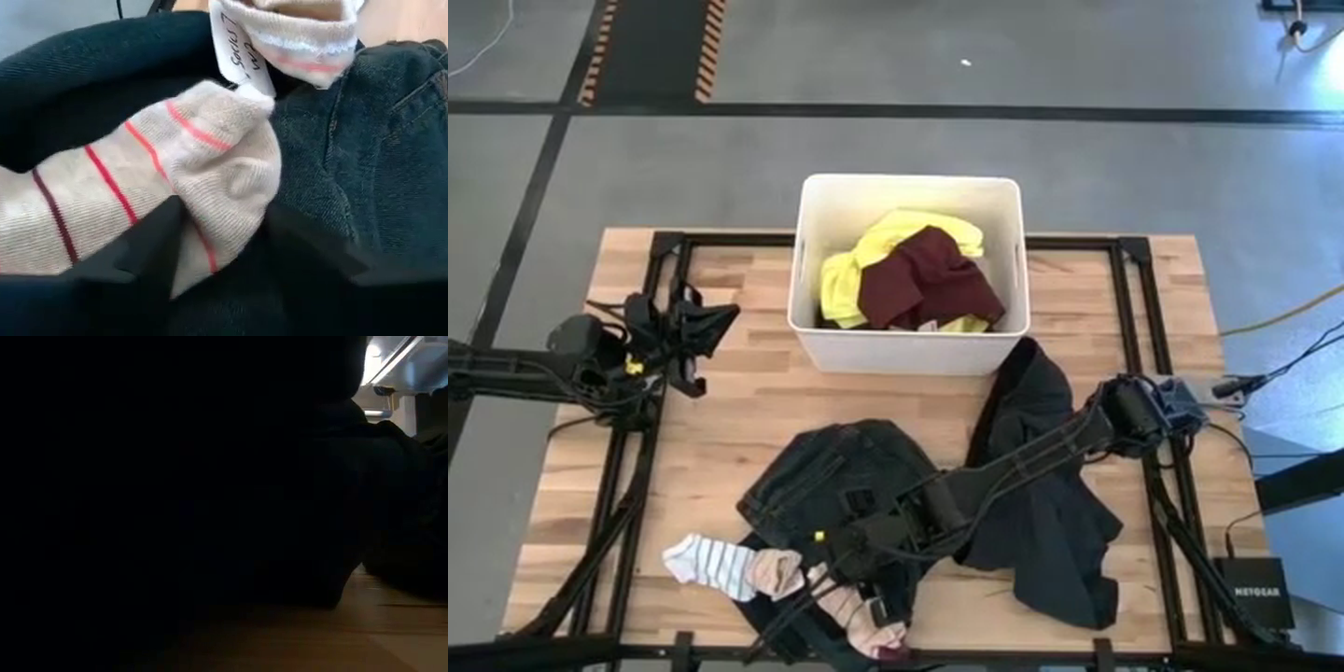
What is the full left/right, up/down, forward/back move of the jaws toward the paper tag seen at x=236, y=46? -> 8mm to the right, 59mm up and 46mm forward in the gripper frame.
